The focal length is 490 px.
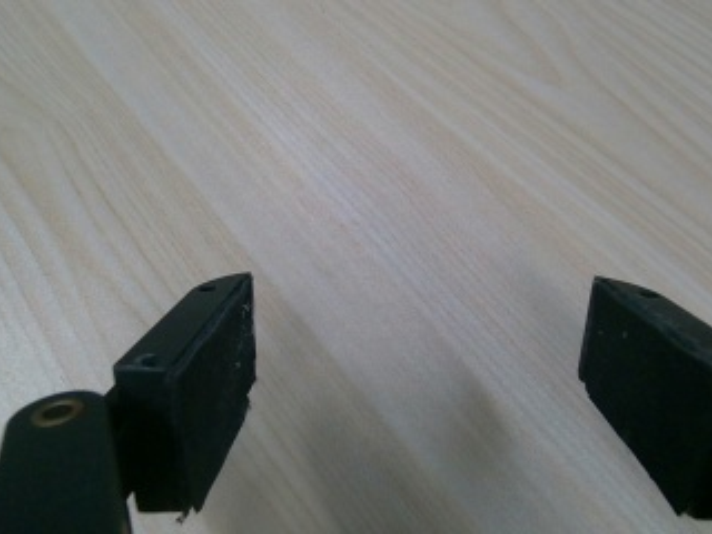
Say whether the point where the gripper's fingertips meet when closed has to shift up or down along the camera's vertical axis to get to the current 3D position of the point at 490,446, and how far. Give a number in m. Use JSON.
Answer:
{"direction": "down", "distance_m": 0.040}

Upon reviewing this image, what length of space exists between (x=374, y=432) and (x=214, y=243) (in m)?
0.07

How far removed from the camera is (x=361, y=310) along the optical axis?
139 millimetres

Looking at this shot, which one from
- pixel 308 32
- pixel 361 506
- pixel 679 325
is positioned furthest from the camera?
pixel 308 32

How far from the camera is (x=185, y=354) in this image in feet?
0.22

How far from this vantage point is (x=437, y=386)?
13.0 cm

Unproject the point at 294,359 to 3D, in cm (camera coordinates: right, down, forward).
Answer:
(-1.6, 2.5, 13.2)

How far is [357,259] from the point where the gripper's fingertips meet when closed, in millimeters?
36

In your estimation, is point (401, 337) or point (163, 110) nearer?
point (401, 337)

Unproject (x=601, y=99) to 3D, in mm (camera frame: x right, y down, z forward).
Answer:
(92, -63, 176)

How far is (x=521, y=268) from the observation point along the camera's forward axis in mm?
146

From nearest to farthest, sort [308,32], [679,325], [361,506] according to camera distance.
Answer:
[679,325] < [361,506] < [308,32]

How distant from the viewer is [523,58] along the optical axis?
18.4 centimetres

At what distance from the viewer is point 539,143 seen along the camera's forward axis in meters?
0.17

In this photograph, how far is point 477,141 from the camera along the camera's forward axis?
0.17 meters

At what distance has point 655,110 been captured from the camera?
17.5cm

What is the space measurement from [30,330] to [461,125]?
14.7 cm

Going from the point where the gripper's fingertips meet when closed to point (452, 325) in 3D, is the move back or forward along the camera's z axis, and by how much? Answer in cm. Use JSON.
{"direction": "forward", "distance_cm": 2.5}

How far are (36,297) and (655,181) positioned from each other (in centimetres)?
19.7

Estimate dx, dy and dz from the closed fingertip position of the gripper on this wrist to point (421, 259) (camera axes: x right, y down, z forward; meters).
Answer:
(0.008, -0.009, 0.034)

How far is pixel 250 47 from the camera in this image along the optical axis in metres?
0.18

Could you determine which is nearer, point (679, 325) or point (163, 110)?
point (679, 325)

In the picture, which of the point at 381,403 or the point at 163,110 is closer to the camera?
the point at 381,403

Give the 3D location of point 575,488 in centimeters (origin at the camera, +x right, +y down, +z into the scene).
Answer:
(5.5, 5.6, 12.0)

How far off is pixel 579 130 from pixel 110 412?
168mm

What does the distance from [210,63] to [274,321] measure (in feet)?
0.34

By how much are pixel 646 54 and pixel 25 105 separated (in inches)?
9.06
